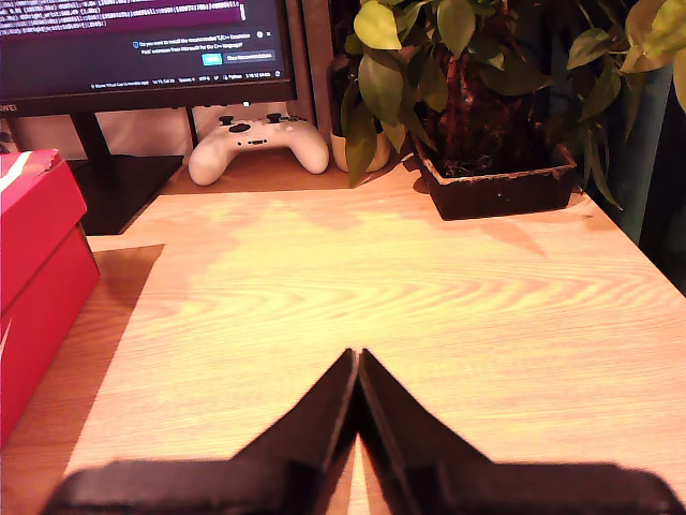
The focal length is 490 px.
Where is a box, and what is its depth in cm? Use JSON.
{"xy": [48, 268], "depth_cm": 34.1}
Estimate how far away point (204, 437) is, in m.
0.275
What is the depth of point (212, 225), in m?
0.477
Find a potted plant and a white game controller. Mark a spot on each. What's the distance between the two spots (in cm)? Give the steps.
Potted plant: pixel (451, 75), depth ≈ 43.9 cm
White game controller: pixel (280, 131), depth ≈ 55.3 cm
Gap across the image ≈ 17.1 cm
Depth gap = 55.3 - 43.9 = 11.4 cm
Straight-line distance = sqrt(gap across the image^2 + depth gap^2) = sqrt(17.1^2 + 11.4^2) = 20.6 cm
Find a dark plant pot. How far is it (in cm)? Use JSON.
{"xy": [534, 190], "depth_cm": 42.7}
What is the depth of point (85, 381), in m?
0.319
